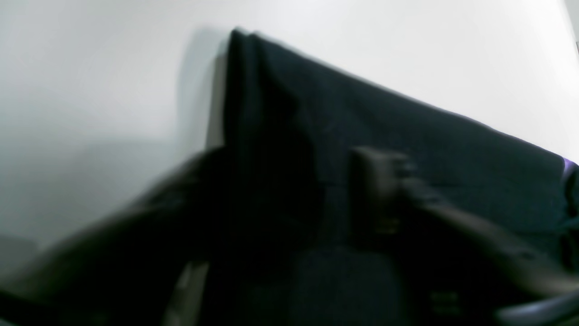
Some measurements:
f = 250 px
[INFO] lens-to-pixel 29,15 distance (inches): 4
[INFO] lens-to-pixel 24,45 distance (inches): 4
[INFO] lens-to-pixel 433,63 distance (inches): 8
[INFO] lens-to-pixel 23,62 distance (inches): 4
